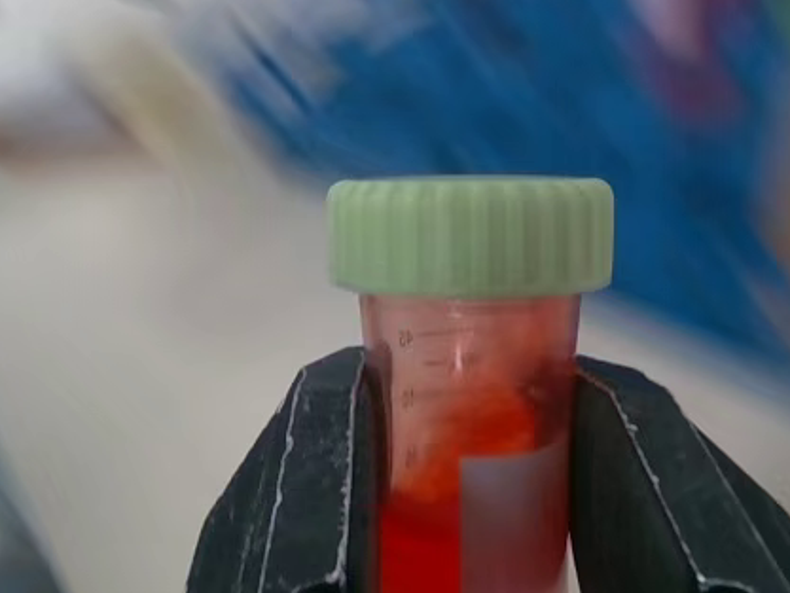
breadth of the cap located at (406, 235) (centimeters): 1.2
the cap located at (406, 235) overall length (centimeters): 3.1
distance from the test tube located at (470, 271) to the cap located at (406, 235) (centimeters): 0.8
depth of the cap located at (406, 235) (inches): 3.0
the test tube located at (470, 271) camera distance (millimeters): 75
